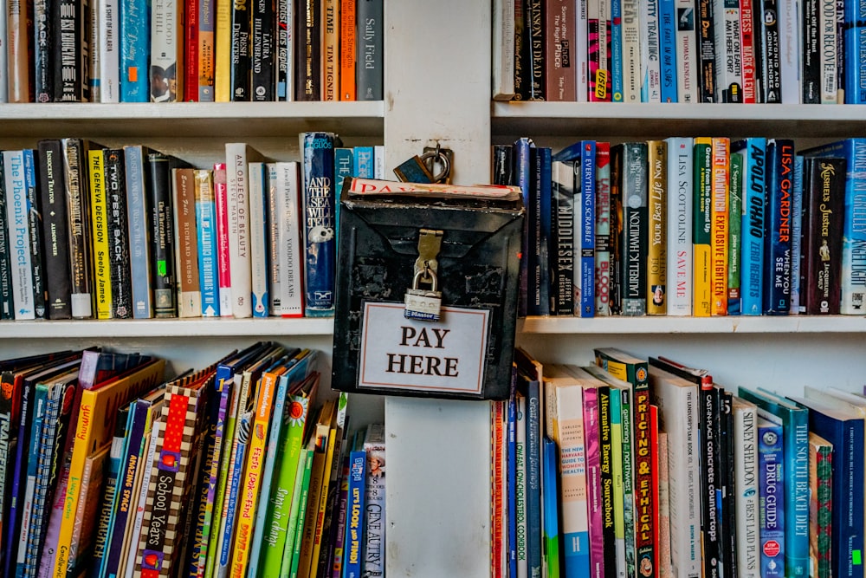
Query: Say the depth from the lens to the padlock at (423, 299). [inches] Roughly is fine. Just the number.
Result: 28
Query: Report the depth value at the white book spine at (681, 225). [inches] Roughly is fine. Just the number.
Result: 33
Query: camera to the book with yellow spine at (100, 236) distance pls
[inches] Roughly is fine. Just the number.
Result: 32
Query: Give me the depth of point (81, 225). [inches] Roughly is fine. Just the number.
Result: 32
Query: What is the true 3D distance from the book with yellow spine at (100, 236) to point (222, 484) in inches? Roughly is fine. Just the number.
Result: 15
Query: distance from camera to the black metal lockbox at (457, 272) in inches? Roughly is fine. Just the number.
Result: 29
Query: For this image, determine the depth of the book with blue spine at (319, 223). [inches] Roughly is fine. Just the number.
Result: 32
